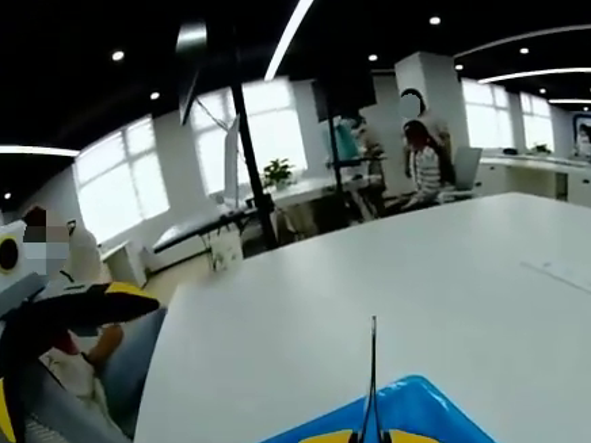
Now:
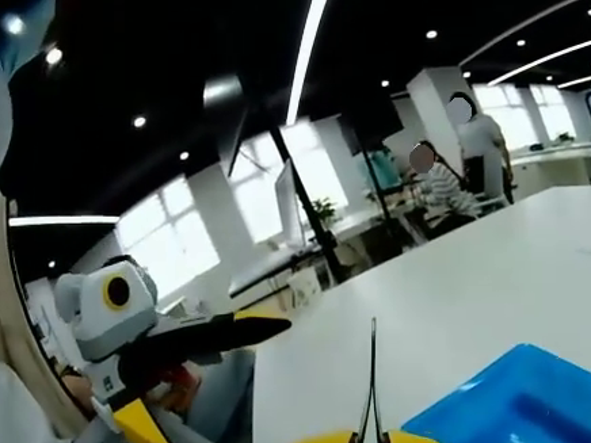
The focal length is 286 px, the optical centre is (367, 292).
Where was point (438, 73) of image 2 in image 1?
[430, 59]
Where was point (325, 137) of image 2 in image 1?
[300, 99]
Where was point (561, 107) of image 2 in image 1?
[547, 120]
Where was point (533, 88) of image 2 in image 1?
[523, 96]
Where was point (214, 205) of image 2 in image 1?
[174, 150]
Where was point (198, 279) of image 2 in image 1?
[145, 224]
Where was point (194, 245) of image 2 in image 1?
[147, 189]
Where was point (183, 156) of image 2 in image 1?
[154, 96]
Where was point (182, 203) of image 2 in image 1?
[143, 145]
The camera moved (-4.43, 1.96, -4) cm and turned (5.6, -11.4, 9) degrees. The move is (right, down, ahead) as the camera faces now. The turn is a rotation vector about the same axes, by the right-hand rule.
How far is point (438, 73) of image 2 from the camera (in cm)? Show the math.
Same point in image 1: (430, 59)
Lens distortion: too large to triangulate
Depth ≈ 307.7 cm
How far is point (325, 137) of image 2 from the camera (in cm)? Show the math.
Same point in image 1: (300, 99)
Lens distortion: too large to triangulate
Depth ≈ 402.6 cm
